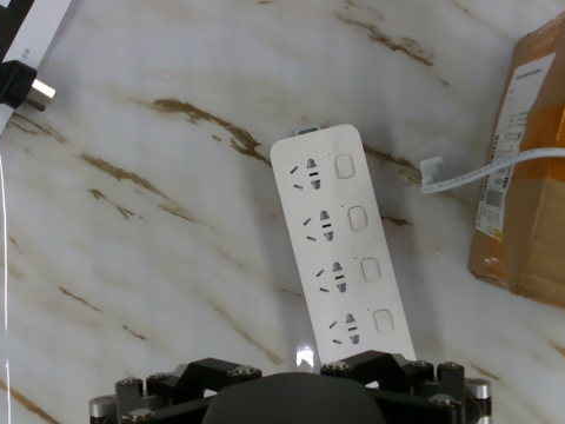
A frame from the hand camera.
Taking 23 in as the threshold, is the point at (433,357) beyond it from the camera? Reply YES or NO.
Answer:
NO
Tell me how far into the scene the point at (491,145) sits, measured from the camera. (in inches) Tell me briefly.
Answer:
Looks like 17.2 in.
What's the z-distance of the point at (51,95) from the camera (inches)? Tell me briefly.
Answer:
Roughly 17.7 in.
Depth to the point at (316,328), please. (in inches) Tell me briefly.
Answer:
Depth: 16.8 in.
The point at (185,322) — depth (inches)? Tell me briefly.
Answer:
The camera is 17.9 in from the point at (185,322).
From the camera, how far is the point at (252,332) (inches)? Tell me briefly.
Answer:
About 17.9 in from the camera.
